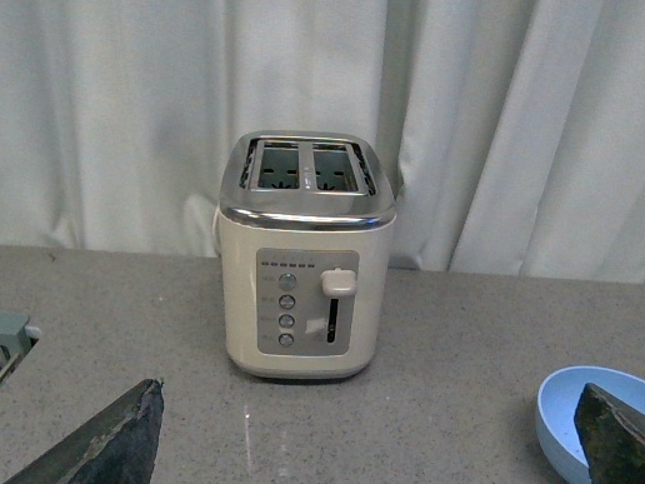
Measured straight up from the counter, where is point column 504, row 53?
28.6 centimetres.
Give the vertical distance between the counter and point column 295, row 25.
30.0 centimetres.
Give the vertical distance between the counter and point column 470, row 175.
14.3 centimetres.
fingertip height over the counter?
26.6 centimetres.
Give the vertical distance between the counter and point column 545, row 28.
31.5 centimetres.
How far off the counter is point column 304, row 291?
11.8 centimetres.
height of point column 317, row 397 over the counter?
0.0 centimetres.
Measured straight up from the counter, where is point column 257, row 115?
20.0 centimetres.
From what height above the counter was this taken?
33.6 centimetres.
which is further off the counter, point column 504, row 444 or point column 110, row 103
Point column 110, row 103.
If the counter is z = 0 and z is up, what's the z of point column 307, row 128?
19.0 centimetres.
